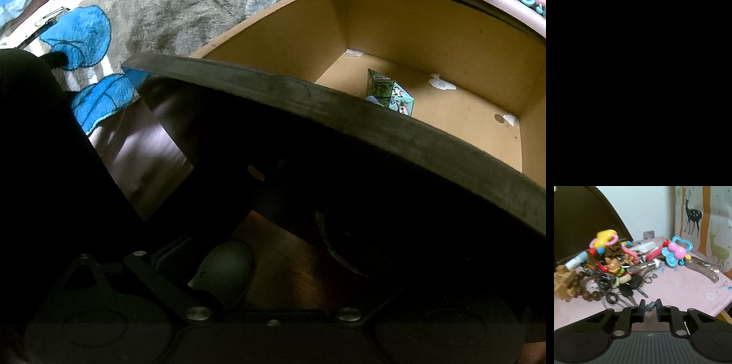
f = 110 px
<question>At what distance from the camera does the point at x=609, y=207 appear?
[a] 12 inches
[b] 22 inches
[c] 73 inches
[d] 40 inches</question>
<answer>a</answer>
<question>the wooden puzzle at pixel x=561, y=284 vs the blue-and-pink teether at pixel x=675, y=254, which is further away
[a] the blue-and-pink teether
[b] the wooden puzzle</question>
<answer>a</answer>
<question>From the camera, how far is the yellow rattle at pixel x=604, y=239?
[a] 5 inches
[b] 9 inches</question>
<answer>b</answer>
<question>Would you say the pink tabletop at pixel x=687, y=286 sits under 5 inches away from the camera?
[a] Yes
[b] No</question>
<answer>b</answer>
<question>What's the length of the vector from the blue-and-pink teether at pixel x=675, y=254 to the pink tabletop at pixel x=687, y=286?
[a] 4 inches
[b] 6 inches</question>
<answer>a</answer>
<question>How far is the point at x=669, y=202 from where the picture was taken?
[a] 15 inches
[b] 25 inches</question>
<answer>a</answer>
<question>Next: the point at x=637, y=189 or the point at x=644, y=292, which is closer to the camera?
[a] the point at x=644, y=292
[b] the point at x=637, y=189</question>
<answer>a</answer>
